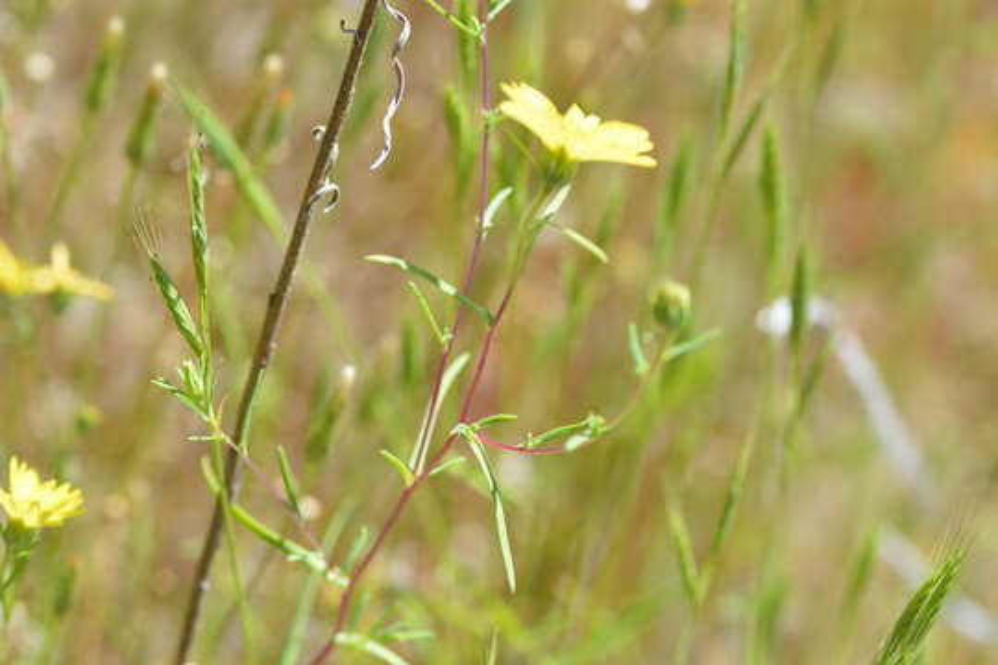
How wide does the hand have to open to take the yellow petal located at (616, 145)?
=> 0.6 cm
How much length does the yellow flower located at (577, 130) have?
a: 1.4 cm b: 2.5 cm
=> b
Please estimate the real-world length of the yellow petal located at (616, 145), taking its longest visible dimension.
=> 1.3 cm
